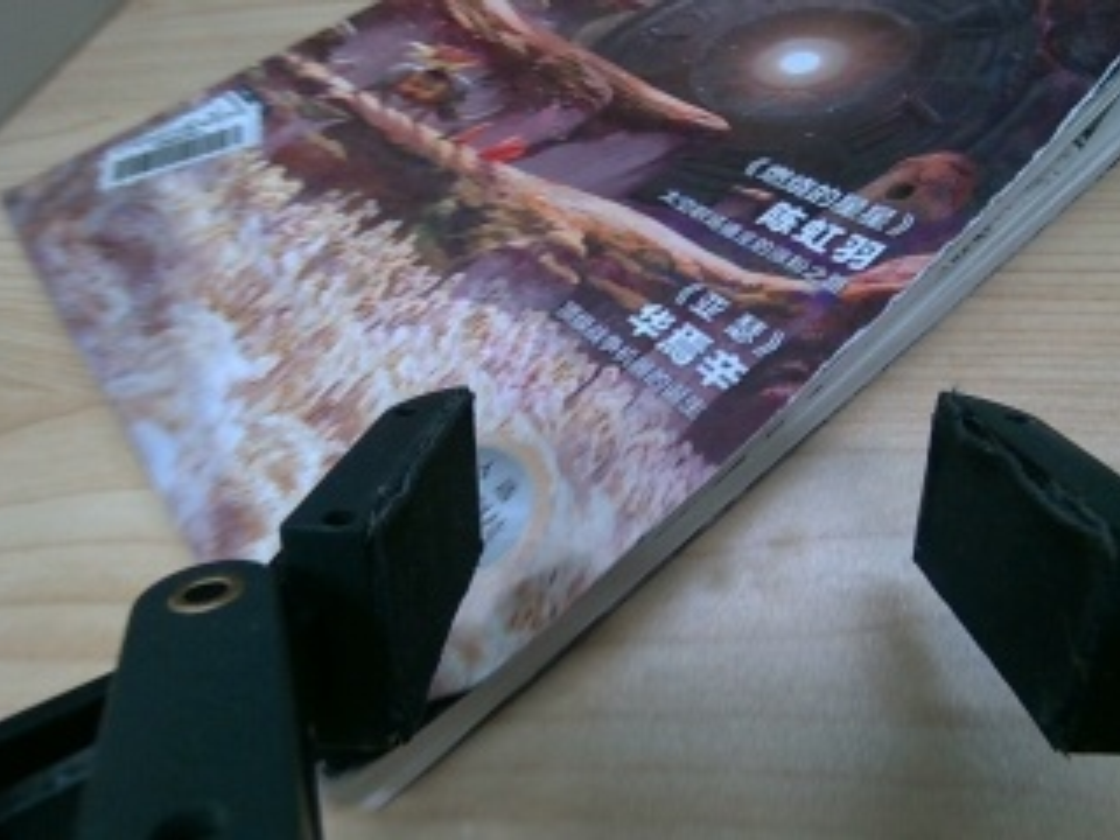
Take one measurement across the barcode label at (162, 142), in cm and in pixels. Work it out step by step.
True size ≈ 4.1 cm
Edge pixels: (103, 161), (261, 113)
Size in pixels = √((261 - 103)² + (161 - 113)²) = 165 px
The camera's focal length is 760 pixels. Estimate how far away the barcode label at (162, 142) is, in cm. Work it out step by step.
Distance from the camera = focal length × true size / size in pixels = 760 × 4.1 / 165 = 18.9 cm
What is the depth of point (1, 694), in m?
0.124
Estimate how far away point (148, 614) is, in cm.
6.2
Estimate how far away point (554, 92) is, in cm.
18.0
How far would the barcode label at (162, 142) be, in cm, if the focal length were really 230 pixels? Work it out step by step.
Distance from the camera = focal length × true size / size in pixels = 230 × 4.1 / 165 = 5.7 cm
